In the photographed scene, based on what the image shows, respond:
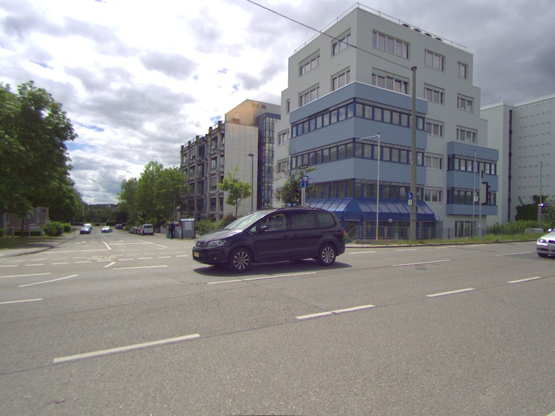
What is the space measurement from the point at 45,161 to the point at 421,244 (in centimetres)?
2329

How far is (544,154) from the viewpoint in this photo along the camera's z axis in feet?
169

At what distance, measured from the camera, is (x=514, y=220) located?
44.6m

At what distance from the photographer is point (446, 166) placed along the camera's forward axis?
132 feet

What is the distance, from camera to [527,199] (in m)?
53.4

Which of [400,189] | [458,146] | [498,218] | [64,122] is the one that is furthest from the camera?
[498,218]

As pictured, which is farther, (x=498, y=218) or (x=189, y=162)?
(x=189, y=162)

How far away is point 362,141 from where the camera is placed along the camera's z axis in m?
33.1

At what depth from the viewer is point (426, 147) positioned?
38.7m

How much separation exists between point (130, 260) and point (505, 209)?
61.0 metres

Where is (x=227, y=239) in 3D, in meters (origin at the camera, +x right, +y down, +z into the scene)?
(-1.38, 0.84, 9.37)

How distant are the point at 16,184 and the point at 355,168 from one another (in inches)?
1024

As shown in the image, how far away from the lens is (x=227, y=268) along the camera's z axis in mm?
9185

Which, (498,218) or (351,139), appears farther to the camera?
(498,218)

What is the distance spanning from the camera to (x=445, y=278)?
797cm

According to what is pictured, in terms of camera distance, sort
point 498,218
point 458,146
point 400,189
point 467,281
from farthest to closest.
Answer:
point 498,218 → point 458,146 → point 400,189 → point 467,281

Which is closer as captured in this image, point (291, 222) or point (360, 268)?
point (360, 268)

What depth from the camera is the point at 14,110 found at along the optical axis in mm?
21109

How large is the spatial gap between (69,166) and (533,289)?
34.7 meters

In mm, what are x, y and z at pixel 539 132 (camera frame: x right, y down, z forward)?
(39319, -10935, 52221)

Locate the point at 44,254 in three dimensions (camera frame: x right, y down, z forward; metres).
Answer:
(-9.71, 1.85, 13.98)

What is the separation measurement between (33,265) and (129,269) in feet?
11.6

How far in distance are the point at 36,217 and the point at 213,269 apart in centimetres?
7285
